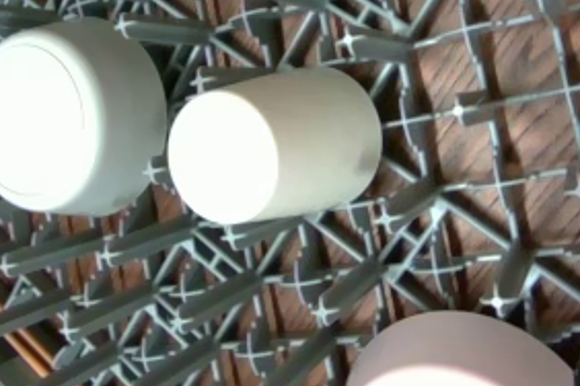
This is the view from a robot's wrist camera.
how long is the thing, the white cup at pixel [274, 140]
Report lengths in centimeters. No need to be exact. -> Approximately 10 centimetres.
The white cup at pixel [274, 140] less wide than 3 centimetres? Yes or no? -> No.
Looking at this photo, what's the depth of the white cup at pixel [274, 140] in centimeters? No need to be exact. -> 27 centimetres or so.
